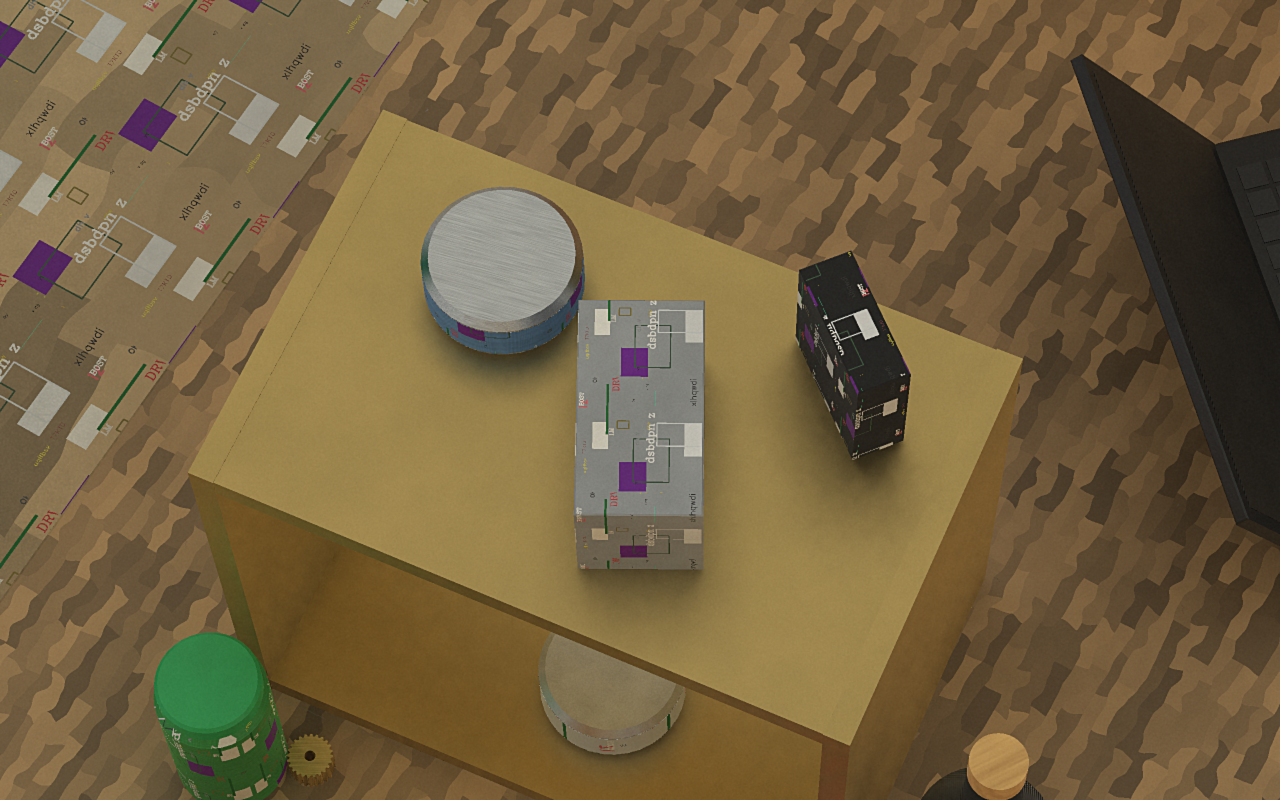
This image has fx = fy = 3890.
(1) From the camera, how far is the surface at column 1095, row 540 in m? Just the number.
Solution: 2.32
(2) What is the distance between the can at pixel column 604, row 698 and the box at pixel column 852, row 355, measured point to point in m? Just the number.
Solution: 0.37
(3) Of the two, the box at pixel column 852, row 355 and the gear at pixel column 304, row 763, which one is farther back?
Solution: gear
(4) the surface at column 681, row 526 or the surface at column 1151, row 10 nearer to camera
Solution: surface at column 681, row 526
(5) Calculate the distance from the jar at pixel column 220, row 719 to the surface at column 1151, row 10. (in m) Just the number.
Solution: 0.77
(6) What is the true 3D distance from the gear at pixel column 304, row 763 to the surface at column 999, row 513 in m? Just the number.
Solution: 0.44
